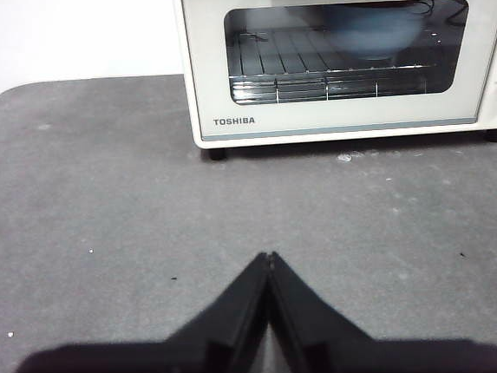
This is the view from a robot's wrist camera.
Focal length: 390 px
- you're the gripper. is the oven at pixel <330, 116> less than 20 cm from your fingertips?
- No
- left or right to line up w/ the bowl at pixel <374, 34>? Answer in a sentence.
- In this image, the bowl at pixel <374, 34> sits on the gripper's right.
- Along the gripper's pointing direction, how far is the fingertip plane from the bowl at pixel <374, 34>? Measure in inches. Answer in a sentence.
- Moving straight along its axis, the tool tip reaches the level of the bowl at pixel <374, 34> after 11.2 in.
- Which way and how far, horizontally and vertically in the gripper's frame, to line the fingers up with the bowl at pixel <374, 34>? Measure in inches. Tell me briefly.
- Shift 3.8 in right and 2.9 in up.
